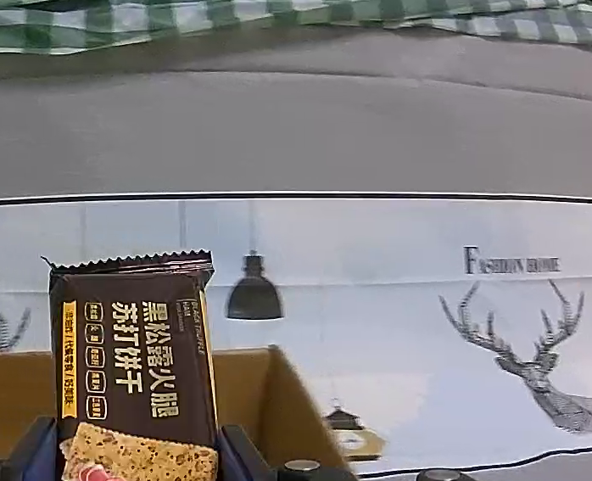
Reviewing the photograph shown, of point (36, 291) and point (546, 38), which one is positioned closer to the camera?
point (36, 291)

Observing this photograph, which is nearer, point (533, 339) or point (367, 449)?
point (367, 449)

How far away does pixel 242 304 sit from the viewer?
62.3 centimetres

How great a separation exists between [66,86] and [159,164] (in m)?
0.122

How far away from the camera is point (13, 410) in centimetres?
35.8

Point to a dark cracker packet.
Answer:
[138,423]

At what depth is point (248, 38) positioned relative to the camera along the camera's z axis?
0.624m

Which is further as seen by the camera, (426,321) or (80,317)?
(426,321)

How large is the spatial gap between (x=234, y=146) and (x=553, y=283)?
39.4 cm

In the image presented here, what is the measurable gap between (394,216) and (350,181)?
60 millimetres

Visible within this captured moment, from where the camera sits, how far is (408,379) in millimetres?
611

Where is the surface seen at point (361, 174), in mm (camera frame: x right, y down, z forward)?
(70, -69, 662)

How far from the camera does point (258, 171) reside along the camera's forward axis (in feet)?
2.087

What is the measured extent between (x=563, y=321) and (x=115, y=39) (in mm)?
568

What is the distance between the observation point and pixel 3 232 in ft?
1.887

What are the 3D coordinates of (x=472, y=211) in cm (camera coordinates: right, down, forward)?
(19.9, -3.4, 68.9)

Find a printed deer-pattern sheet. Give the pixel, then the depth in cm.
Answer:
[528,330], 67.2 cm

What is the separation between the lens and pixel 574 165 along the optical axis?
0.727 meters

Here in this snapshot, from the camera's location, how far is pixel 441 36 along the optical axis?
0.680 metres
